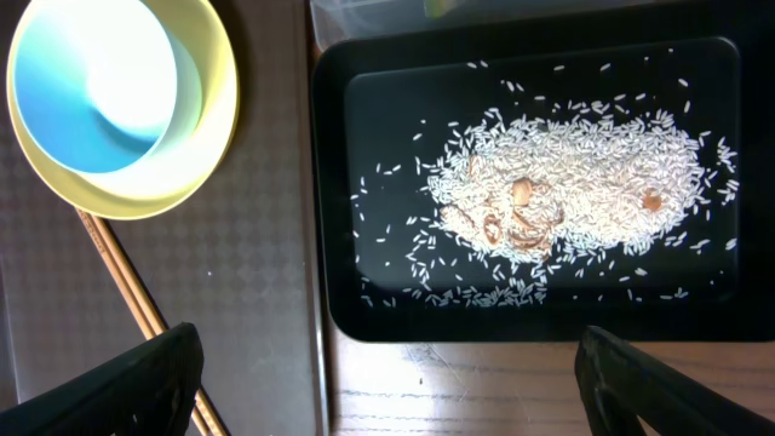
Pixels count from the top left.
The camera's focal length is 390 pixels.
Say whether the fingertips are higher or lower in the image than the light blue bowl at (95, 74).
Lower.

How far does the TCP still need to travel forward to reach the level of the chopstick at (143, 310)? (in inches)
About 7.2 in.

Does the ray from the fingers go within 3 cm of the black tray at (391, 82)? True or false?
False.

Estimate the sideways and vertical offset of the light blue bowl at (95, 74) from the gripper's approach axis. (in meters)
Left 0.225 m, up 0.046 m.

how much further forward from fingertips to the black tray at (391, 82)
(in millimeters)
About 212 mm.

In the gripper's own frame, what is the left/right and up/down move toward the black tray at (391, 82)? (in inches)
Right 0.2 in, up 1.7 in.

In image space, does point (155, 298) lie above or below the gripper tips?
Above.

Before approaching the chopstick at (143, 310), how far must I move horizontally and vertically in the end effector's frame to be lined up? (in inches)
Left 7.7 in, down 5.1 in.

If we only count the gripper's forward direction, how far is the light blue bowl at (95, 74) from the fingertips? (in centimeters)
About 24.5 cm.

